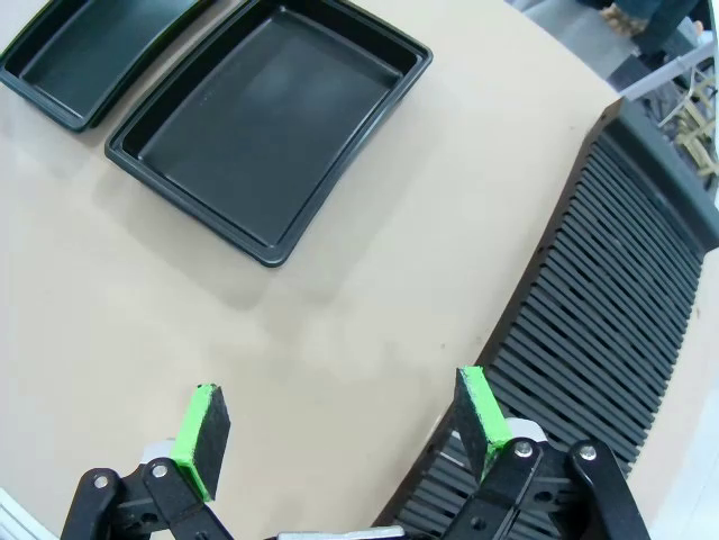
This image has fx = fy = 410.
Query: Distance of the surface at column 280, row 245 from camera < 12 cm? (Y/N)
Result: N.
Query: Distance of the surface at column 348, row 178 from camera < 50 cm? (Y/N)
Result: Y.
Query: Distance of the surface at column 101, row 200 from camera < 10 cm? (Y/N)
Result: N.
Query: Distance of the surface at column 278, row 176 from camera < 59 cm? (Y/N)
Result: Y.
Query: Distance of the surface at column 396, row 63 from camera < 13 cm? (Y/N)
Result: N.
